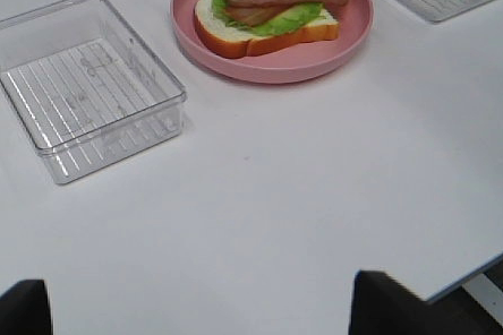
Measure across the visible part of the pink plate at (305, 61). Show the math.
True span ≈ 20.5 cm
Opposite edges: (172, 18), (372, 18)
Apparent span = 372 − 172 = 200 px
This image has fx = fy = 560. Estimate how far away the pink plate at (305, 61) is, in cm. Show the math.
Depth = focal length × true span / apparent span = 560 × 20.5 / 200 = 57.4 cm
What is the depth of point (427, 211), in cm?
44.2
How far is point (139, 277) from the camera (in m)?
0.41
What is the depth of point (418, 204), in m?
0.45
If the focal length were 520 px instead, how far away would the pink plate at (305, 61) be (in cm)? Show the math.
Depth = focal length × true span / apparent span = 520 × 20.5 / 200 = 53.3 cm
